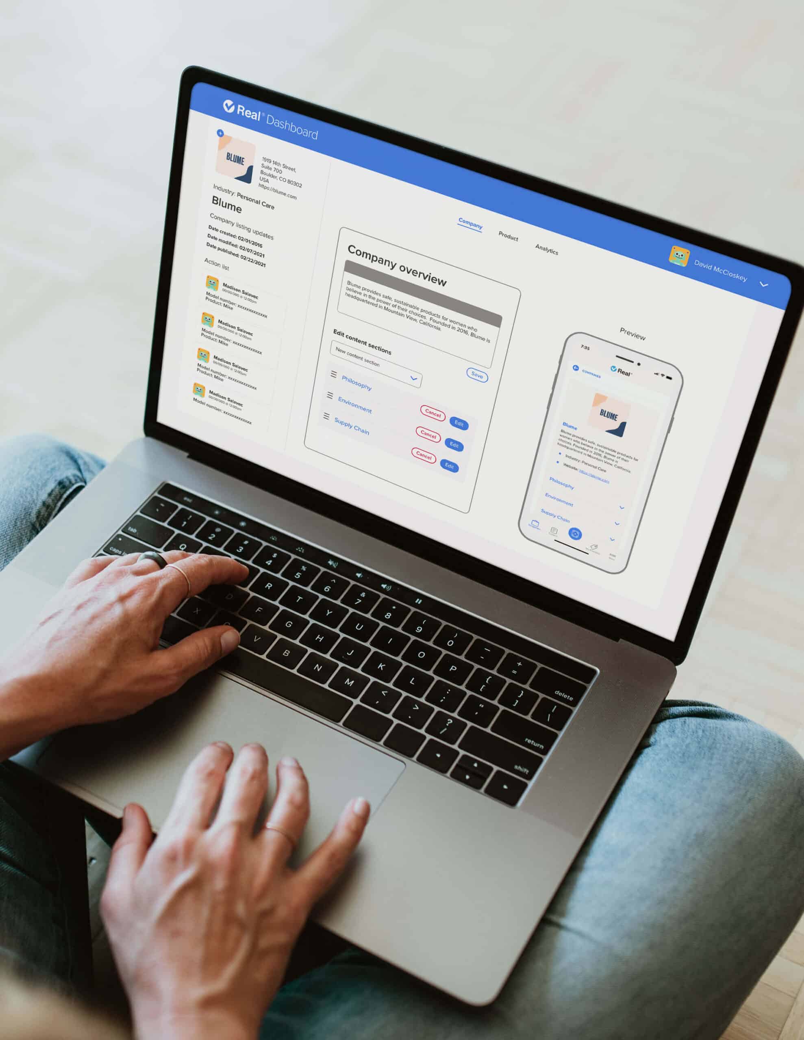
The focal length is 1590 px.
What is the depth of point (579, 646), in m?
0.862
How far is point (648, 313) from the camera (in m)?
0.793
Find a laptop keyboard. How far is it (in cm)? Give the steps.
Pixel: (370, 650)
Opposite edges: (125, 525), (553, 742)
Size in pixels = sqrt((553 - 125)^2 + (742 - 525)^2) = 480 px
True size ≈ 25.9 cm
Depth = focal length * true size / size in pixels = 1590 * 25.9 / 480 = 85.8 cm
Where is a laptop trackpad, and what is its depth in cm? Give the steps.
Pixel: (200, 723)
Opposite edges: (50, 745), (403, 763)
Size in pixels = sqrt((403 - 50)^2 + (763 - 745)^2) = 353 px
True size ≈ 18.1 cm
Depth = focal length * true size / size in pixels = 1590 * 18.1 / 353 = 81.5 cm
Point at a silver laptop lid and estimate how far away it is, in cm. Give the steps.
Pixel: (463, 355)
Opposite edges: (172, 214), (739, 490)
Size in pixels = sqrt((739 - 172)^2 + (490 - 214)^2) = 631 px
True size ≈ 33.4 cm
Depth = focal length * true size / size in pixels = 1590 * 33.4 / 631 = 84.2 cm
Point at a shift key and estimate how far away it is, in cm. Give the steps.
Pixel: (500, 753)
Opposite edges: (463, 735), (537, 770)
Size in pixels = sqrt((537 - 463)^2 + (770 - 735)^2) = 82 px
True size ≈ 4.2 cm
Depth = focal length * true size / size in pixels = 1590 * 4.2 / 82 = 81.4 cm
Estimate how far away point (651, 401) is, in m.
0.803
